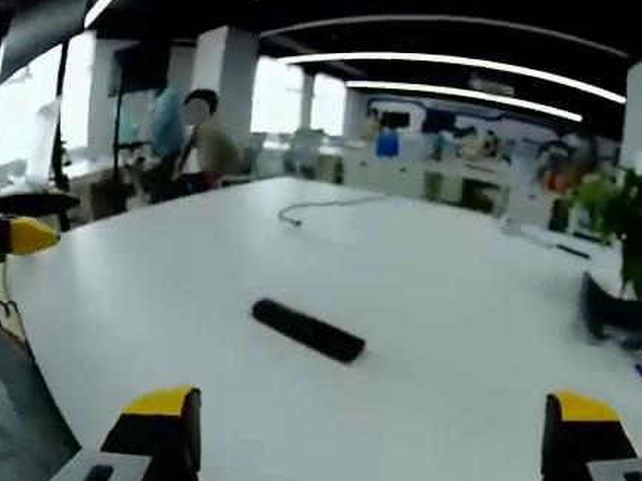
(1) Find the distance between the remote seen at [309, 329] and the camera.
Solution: about 0.35 m
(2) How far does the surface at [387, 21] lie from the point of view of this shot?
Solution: about 3.29 m
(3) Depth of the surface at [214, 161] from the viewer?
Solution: about 2.15 m
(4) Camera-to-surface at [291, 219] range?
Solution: about 0.79 m
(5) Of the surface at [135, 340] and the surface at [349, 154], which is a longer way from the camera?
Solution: the surface at [349, 154]
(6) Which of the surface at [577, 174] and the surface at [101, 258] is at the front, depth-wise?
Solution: the surface at [101, 258]
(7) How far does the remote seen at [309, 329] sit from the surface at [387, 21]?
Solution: about 4.26 m
